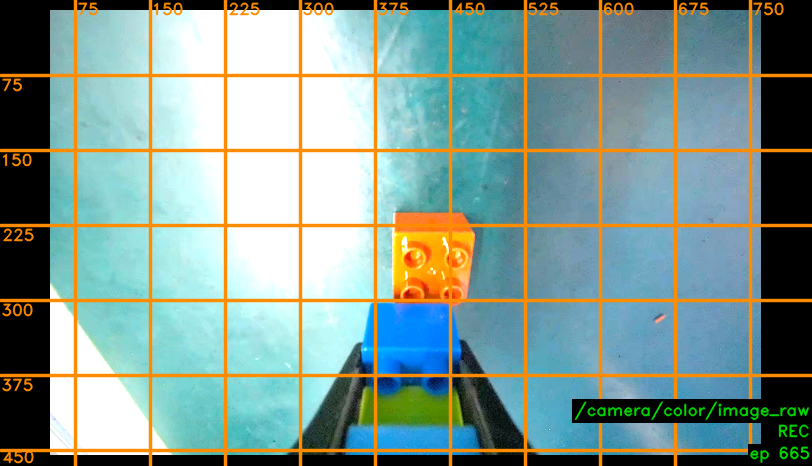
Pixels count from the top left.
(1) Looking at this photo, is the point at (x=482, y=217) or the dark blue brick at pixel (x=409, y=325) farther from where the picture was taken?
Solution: The point at (x=482, y=217) sits farther back.
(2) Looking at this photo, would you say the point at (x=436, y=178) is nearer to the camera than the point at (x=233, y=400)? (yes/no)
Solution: Yes
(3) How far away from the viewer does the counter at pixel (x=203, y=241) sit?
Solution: I'd estimate 114 millimetres.
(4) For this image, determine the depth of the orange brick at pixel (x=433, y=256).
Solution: Roughly 98 millimetres.
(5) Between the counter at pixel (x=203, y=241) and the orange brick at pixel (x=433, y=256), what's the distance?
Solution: Approximately 105 millimetres.
